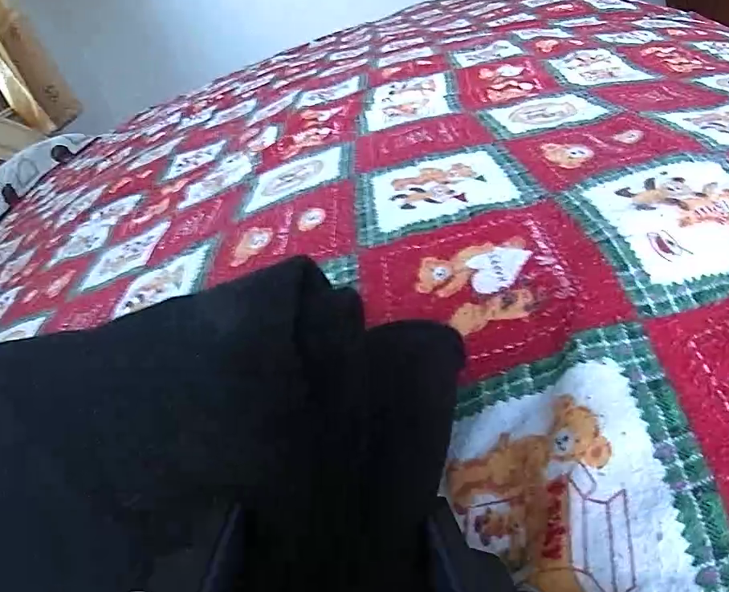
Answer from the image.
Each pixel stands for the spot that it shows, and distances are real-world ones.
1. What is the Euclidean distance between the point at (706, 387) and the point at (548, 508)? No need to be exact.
Approx. 2 in.
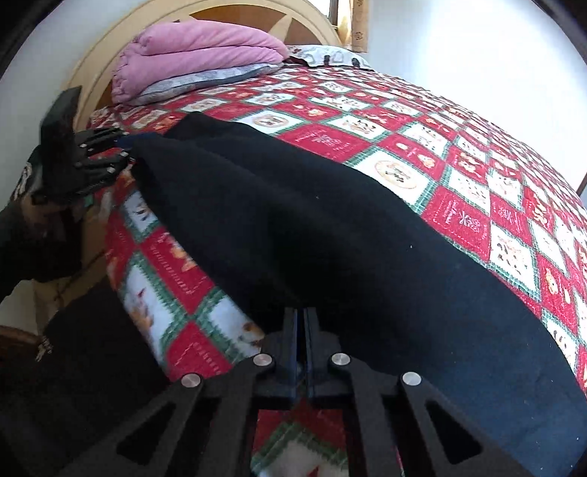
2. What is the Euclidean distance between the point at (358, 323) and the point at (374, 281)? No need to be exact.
Approx. 1 in.
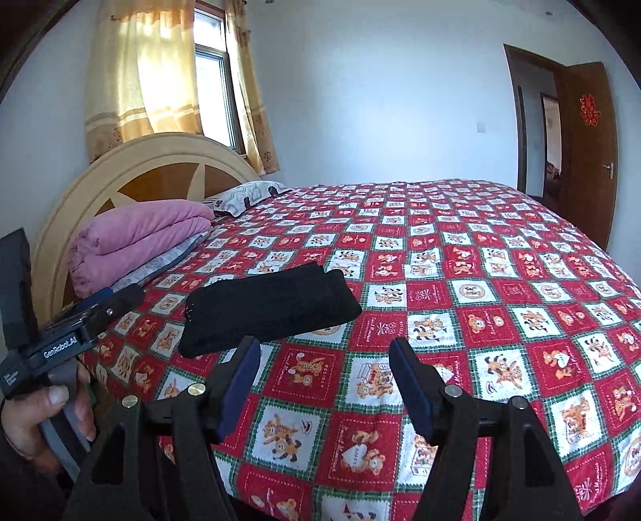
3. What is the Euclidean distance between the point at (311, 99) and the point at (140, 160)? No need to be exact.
Approx. 72 in.
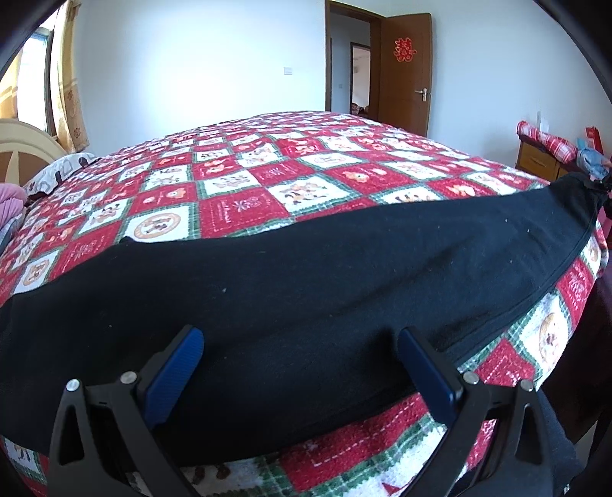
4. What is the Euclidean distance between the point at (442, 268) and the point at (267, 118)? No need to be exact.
Approx. 52 in.
